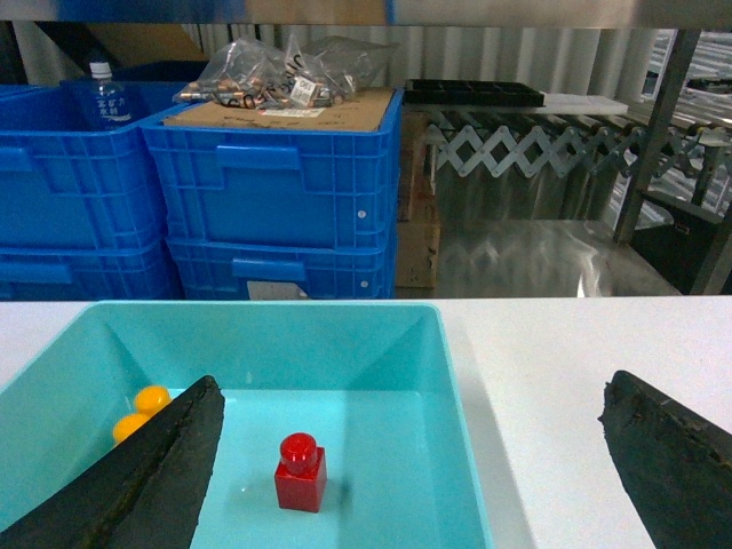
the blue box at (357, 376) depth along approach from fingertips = 26 cm
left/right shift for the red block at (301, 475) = left by 6 cm
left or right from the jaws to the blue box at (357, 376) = left
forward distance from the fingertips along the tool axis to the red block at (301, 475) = 14 cm
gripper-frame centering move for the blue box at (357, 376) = left by 3 cm / down by 23 cm
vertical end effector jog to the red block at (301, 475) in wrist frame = down by 21 cm
